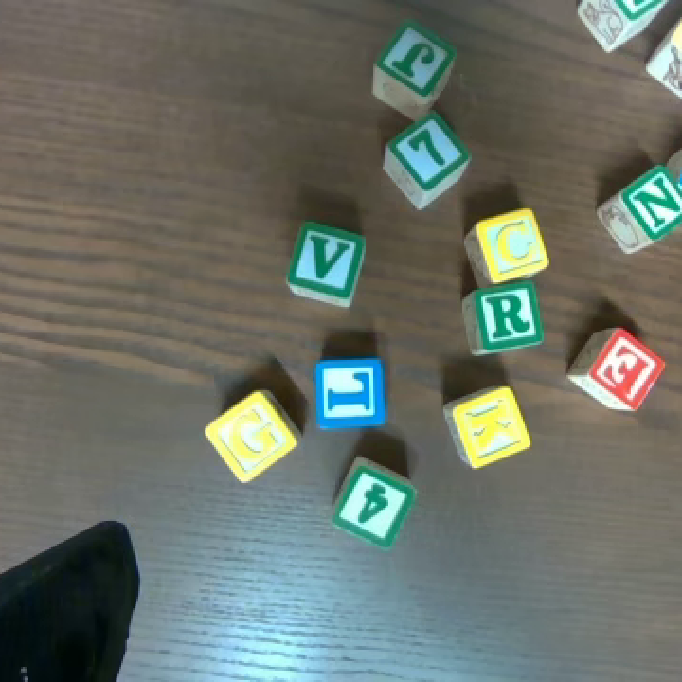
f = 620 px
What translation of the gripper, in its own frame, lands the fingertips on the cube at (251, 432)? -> left by 79 millimetres, then down by 83 millimetres, then forward by 155 millimetres
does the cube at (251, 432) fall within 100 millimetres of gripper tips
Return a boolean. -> false
